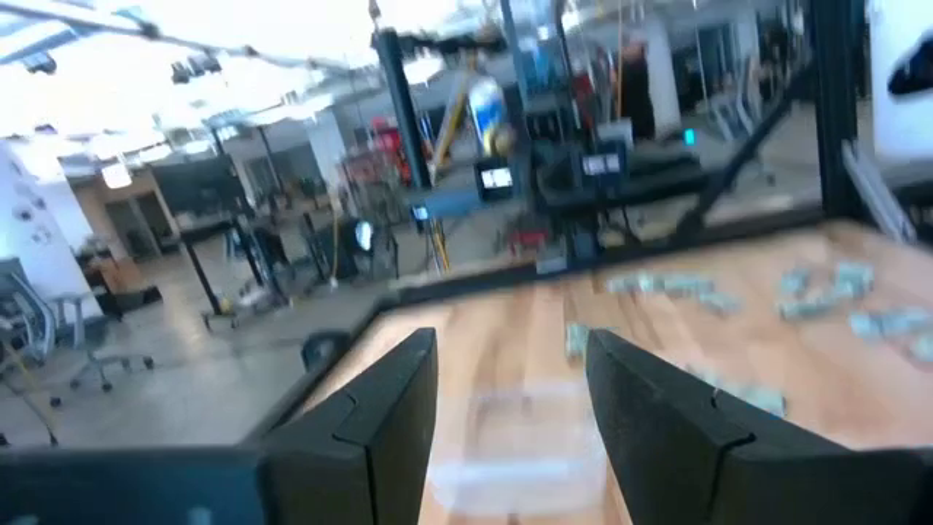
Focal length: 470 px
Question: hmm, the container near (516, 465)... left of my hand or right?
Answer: My answer: right.

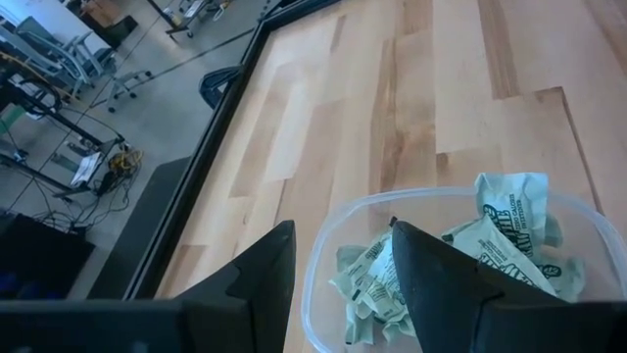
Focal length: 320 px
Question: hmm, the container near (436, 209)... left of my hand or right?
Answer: My answer: right.

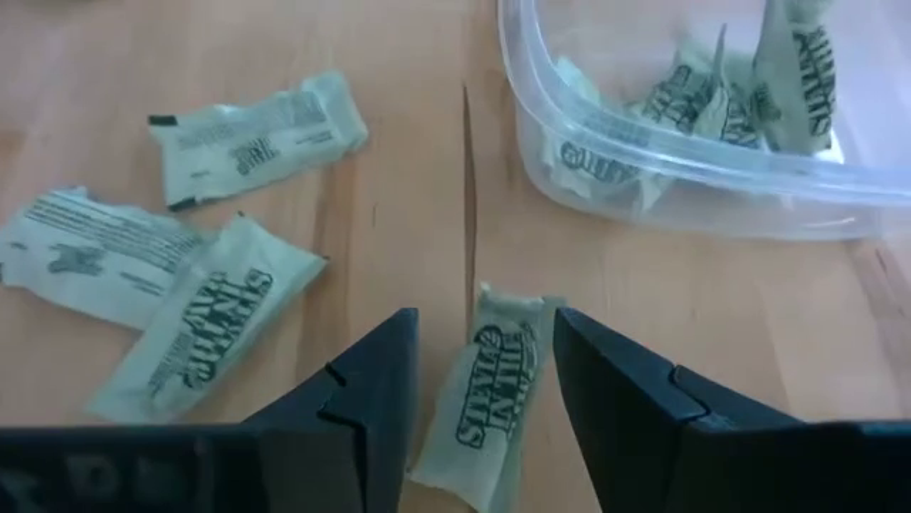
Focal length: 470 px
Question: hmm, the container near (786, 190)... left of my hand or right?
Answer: My answer: right.

